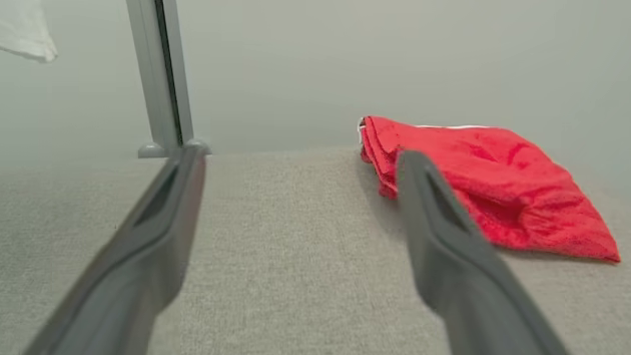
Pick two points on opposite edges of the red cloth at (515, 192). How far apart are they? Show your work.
True size ≈ 18.8 cm
Edges: (363, 126), (610, 234)
Size in pixels = √((610 − 363)² + (234 − 126)²) = 270 px
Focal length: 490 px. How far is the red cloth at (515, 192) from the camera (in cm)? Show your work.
Distance from the camera = focal length × true size / size in pixels = 490 × 18.8 / 270 = 34.1 cm
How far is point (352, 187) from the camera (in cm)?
39.5
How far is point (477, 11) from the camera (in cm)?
68.7
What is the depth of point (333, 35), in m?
0.69
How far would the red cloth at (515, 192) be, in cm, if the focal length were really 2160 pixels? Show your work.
Distance from the camera = focal length × true size / size in pixels = 2160 × 18.8 / 270 = 150.4 cm
